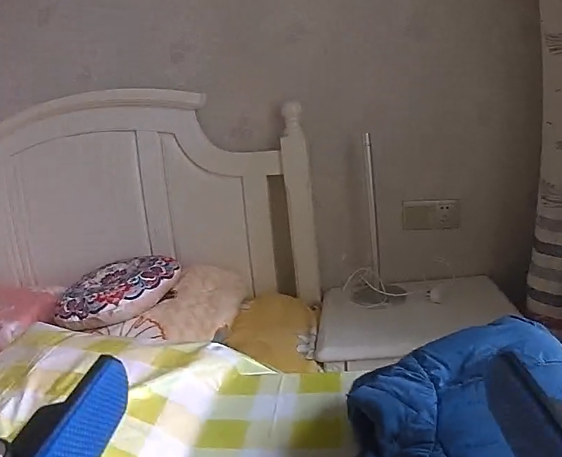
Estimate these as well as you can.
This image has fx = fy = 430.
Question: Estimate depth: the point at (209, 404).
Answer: Roughly 55.4 centimetres.

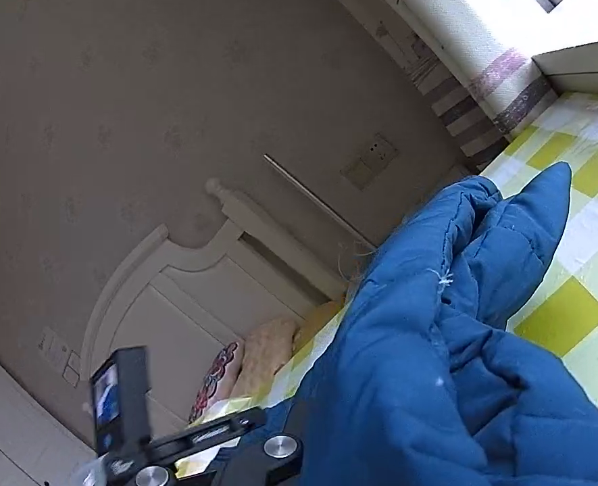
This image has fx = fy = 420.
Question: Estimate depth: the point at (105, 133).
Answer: Roughly 146.0 centimetres.

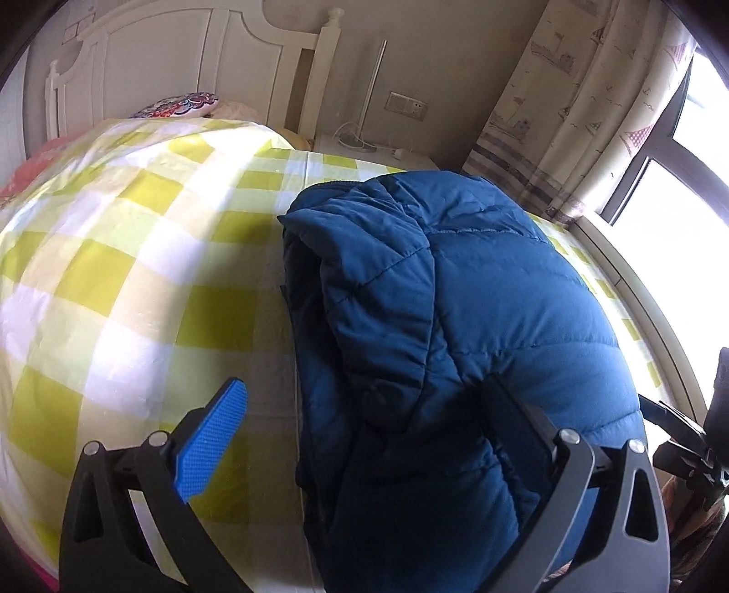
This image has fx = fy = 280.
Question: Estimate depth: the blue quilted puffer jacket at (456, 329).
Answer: Roughly 12.0 centimetres.

